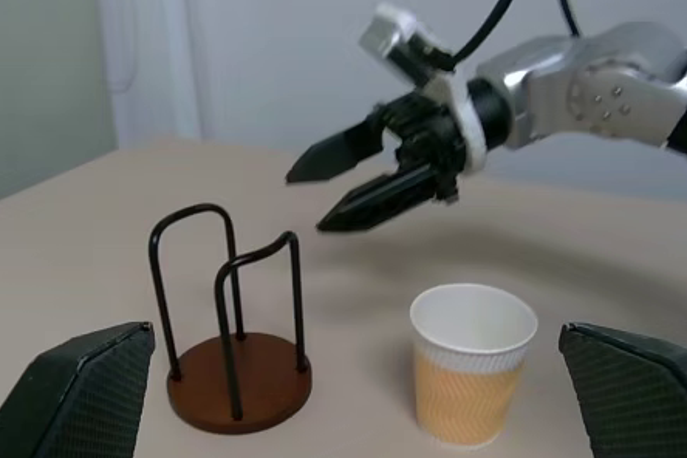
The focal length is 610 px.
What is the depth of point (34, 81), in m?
0.875
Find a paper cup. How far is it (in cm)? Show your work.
Pixel: (472, 328)
Opposite edges: (433, 435), (484, 287)
Apparent size = √((484 - 433)² + (435 - 287)²) = 157 px
Real size ≈ 9.5 cm
Depth = focal length × real size / apparent size = 610 × 9.5 / 157 = 36.9 cm
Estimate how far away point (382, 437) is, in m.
0.379
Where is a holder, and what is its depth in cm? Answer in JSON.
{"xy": [242, 382], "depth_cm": 41.0}
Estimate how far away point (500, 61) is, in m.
0.387
